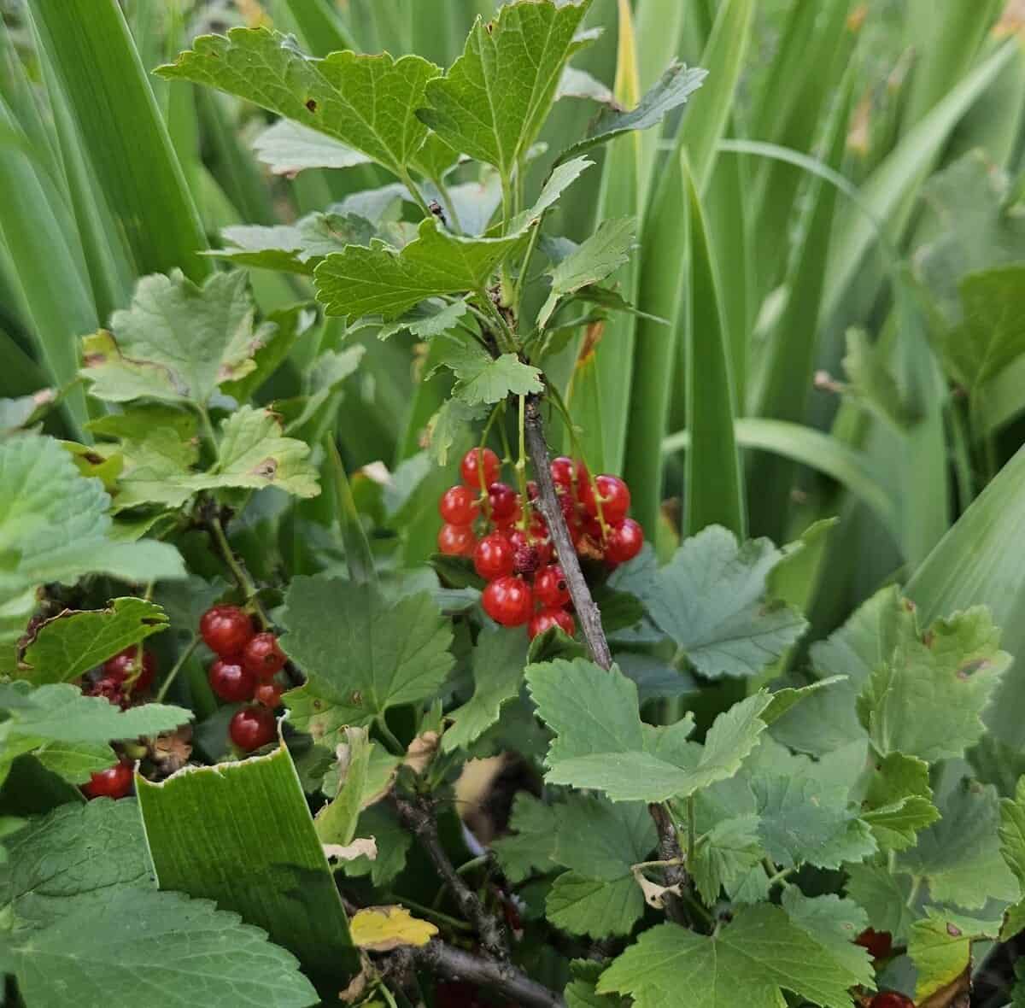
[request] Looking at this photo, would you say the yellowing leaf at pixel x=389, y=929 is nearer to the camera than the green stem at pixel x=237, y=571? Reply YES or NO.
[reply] YES
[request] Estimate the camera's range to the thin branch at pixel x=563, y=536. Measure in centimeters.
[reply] Approximately 29.4 centimeters
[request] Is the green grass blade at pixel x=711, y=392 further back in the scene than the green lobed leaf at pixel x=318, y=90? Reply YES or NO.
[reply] YES
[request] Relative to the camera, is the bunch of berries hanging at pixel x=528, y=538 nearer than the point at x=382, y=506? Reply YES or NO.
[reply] YES
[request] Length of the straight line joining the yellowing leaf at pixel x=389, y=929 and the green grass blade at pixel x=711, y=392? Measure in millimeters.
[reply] Approximately 169 millimeters
